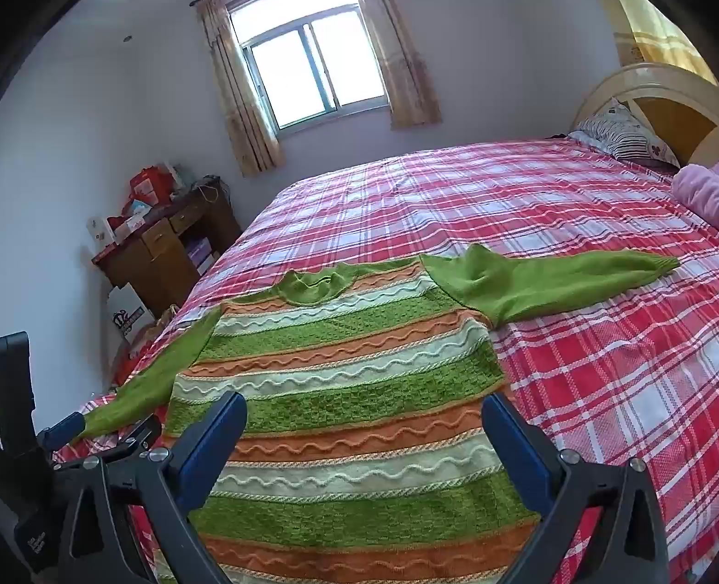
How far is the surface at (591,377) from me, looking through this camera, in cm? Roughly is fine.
In camera coordinates, the surface at (591,377) has a depth of 20 cm.

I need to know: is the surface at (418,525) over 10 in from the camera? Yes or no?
No

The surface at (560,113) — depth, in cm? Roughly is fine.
The estimated depth of the surface at (560,113) from the camera is 154 cm.

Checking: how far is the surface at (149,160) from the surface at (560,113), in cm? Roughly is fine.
Straight-line distance, the surface at (149,160) to the surface at (560,113): 365 cm.

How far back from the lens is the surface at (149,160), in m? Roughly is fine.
Along the camera's viewing axis, the surface at (149,160) is 1.92 m out.

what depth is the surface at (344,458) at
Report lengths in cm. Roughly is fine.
From where the picture was taken, the surface at (344,458) is about 22 cm away.

